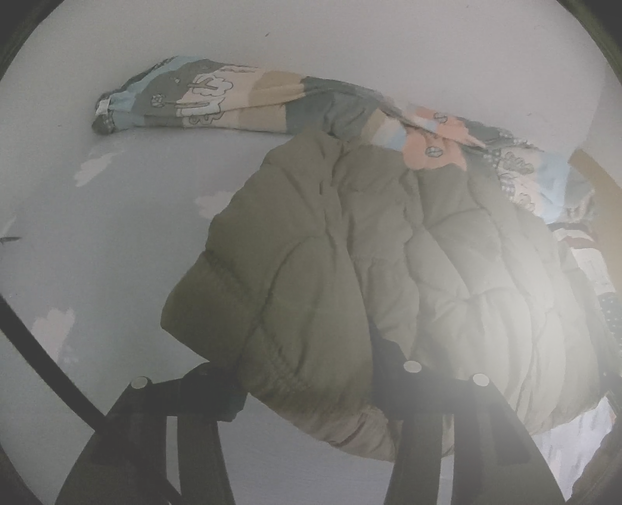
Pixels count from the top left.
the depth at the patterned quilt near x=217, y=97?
around 442 millimeters
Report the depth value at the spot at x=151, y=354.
around 164 millimeters
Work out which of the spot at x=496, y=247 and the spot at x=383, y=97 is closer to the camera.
the spot at x=496, y=247
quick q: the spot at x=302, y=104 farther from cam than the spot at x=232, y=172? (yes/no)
yes
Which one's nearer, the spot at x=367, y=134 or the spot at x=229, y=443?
the spot at x=229, y=443
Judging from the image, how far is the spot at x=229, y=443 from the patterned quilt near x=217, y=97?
around 629 millimeters
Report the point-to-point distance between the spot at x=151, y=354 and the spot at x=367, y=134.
around 534 millimeters
